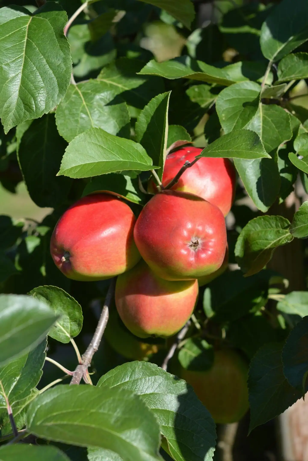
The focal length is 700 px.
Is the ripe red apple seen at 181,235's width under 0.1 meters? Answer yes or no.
yes
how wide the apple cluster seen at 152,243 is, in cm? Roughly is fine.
~14 centimeters
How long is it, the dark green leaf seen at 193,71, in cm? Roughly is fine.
~9 centimeters
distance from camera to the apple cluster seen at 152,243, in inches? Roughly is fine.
~20 inches
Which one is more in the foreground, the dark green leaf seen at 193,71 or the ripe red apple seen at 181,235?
the ripe red apple
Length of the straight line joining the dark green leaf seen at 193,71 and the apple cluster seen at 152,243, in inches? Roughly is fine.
~7 inches
